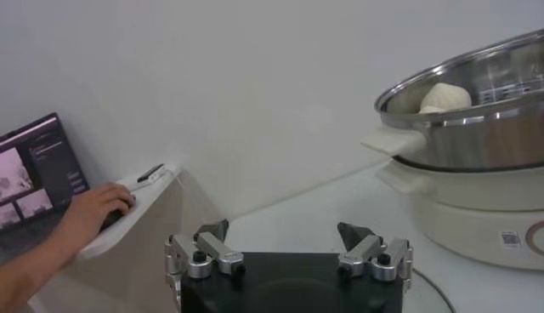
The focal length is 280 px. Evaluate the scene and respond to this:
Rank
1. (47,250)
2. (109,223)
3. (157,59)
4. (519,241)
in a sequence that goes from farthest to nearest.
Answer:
(157,59), (109,223), (47,250), (519,241)

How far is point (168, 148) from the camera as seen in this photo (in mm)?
736

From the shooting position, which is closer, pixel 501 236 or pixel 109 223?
pixel 501 236

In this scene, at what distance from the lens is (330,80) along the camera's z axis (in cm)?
66.8

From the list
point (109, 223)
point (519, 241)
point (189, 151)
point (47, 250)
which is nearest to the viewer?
point (519, 241)

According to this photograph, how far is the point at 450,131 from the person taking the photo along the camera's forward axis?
0.306 m

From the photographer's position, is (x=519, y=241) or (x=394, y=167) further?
(x=394, y=167)

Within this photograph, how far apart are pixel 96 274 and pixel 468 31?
3.968ft

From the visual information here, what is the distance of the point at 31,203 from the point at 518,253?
1.032 meters

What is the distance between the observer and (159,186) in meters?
0.629

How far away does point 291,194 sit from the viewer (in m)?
0.762

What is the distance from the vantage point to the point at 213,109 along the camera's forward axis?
2.298 ft

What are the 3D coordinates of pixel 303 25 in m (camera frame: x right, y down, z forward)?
(0.069, -0.300, 0.631)

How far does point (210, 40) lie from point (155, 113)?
22.9cm

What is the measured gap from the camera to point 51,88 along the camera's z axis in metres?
0.696

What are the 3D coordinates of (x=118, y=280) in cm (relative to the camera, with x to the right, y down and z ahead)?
(-48.8, 38.6, 87.3)

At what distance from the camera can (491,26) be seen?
608 millimetres

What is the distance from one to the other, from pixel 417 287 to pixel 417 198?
12.2 centimetres

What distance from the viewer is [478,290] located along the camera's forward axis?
1.115ft

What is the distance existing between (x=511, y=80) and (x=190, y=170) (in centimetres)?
69.7

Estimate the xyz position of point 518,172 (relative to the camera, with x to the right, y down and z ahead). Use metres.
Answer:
(0.247, 0.015, 0.279)

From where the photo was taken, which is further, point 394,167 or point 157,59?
point 157,59

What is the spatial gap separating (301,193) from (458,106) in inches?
16.59
